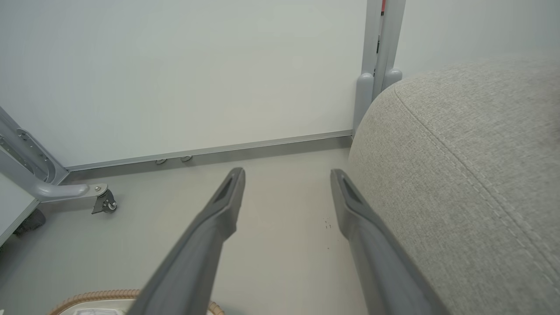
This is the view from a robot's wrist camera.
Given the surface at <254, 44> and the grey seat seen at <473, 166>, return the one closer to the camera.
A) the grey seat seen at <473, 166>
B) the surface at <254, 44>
A)
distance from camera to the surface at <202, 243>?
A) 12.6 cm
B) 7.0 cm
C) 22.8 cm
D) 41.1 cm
B)
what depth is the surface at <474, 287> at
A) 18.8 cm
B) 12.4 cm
B)
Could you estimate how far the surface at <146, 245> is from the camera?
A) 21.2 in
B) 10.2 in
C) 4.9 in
A)
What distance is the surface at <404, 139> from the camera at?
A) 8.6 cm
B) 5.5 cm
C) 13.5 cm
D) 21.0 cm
D)
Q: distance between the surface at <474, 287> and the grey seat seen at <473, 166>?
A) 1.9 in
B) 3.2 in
B)
